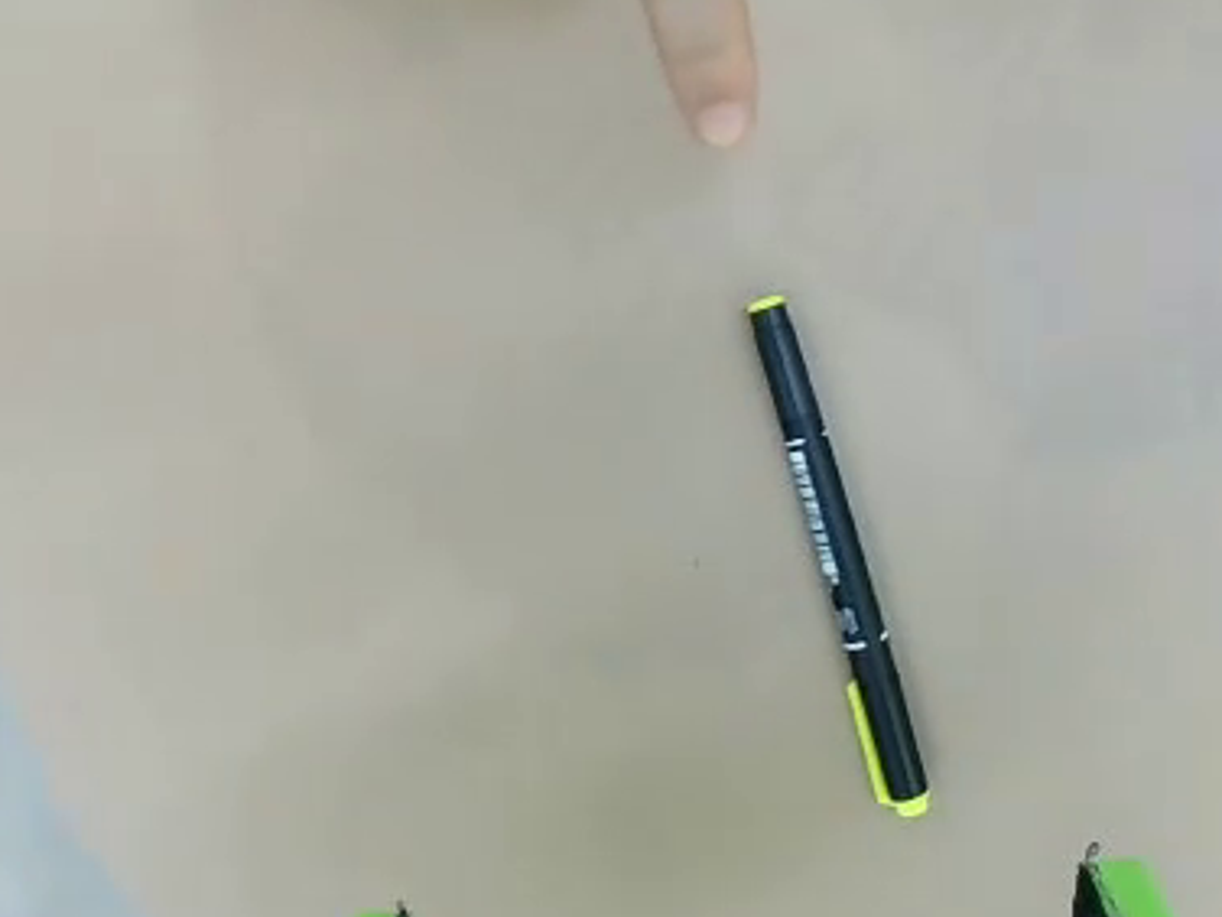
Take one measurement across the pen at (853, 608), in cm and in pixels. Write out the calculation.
Actual size ≈ 13.4 cm
Opposite edges: (771, 296), (907, 815)
Apparent size = √((907 - 771)² + (815 - 296)²) = 537 px
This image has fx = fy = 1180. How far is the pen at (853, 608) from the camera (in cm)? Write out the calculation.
Distance = focal length × actual size / apparent size = 1180 × 13.4 / 537 = 29.4 cm
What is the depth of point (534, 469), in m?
0.293
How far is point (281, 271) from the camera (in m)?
0.288
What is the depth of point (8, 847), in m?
1.324
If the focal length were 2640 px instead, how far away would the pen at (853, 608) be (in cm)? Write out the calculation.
Distance = focal length × actual size / apparent size = 2640 × 13.4 / 537 = 65.9 cm
